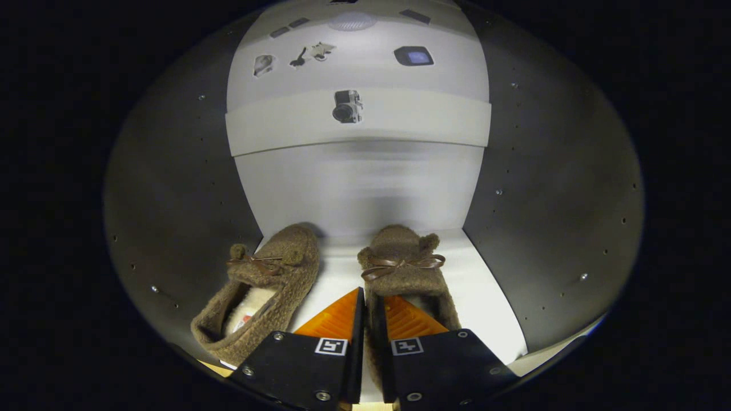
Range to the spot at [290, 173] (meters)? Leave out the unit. 0.216
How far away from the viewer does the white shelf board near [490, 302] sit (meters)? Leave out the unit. 0.162
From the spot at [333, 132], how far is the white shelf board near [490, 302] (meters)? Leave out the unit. 0.292
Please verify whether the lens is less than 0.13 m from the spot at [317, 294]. no
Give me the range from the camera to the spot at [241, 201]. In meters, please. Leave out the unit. 0.219
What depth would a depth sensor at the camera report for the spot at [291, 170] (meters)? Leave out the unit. 0.215
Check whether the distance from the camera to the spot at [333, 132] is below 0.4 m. yes
